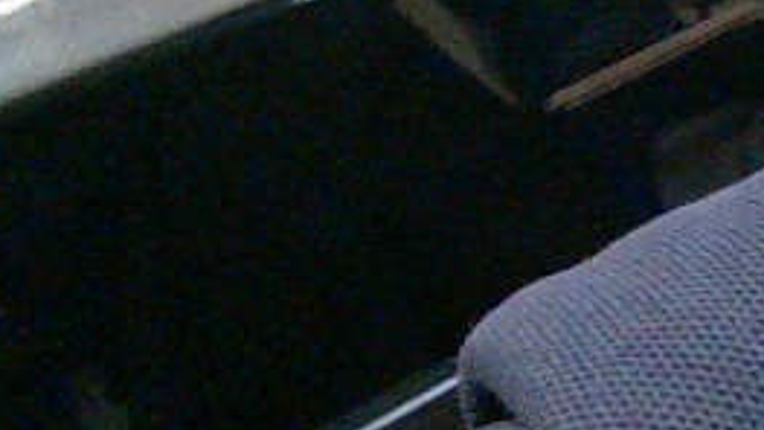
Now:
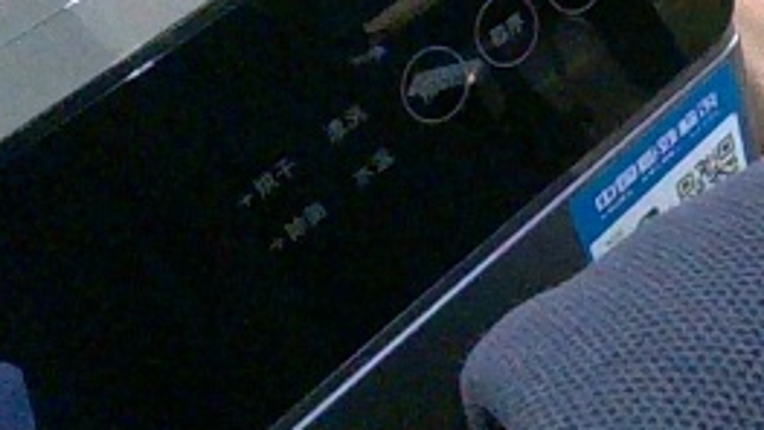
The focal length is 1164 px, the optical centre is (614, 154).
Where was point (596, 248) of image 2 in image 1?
out of view
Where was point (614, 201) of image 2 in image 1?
out of view
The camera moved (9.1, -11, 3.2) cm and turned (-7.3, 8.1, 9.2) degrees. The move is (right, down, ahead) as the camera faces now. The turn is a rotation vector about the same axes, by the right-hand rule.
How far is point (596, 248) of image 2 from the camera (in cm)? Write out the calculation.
In image 1: out of view, so can't triangulate
Depth ≈ 33.6 cm
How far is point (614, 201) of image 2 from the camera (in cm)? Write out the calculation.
In image 1: out of view, so can't triangulate
Depth ≈ 33.4 cm
